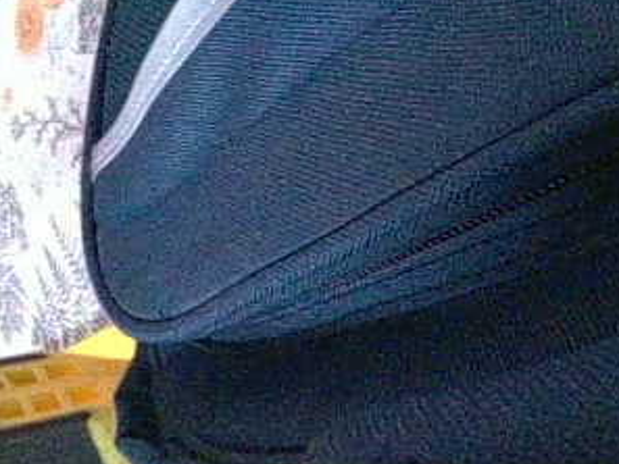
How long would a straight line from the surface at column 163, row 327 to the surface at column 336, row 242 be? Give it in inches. approx 2 inches
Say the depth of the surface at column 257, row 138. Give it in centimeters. It's about 18 centimeters away.
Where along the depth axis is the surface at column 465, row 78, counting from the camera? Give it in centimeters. It's 14 centimeters away.
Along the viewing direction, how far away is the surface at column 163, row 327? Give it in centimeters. That's 19 centimeters.
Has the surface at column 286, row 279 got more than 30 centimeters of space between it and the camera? No.
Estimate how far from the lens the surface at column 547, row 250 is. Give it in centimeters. I'd say 14 centimeters.
